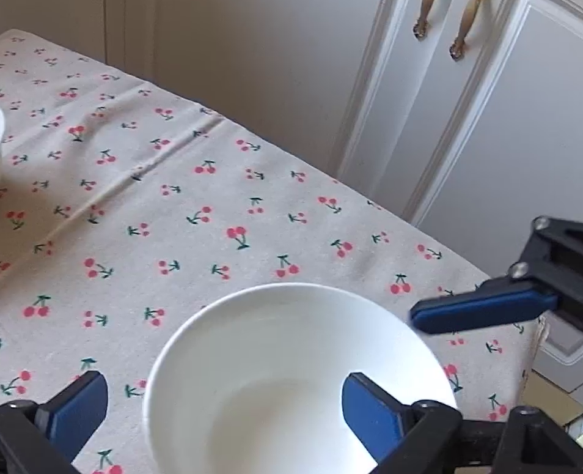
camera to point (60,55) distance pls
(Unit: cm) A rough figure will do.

39

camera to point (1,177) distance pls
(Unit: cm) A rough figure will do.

28

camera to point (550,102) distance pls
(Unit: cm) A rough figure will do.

53

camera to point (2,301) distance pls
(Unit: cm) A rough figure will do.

22

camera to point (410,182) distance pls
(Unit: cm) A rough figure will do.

73

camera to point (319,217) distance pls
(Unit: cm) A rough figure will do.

31

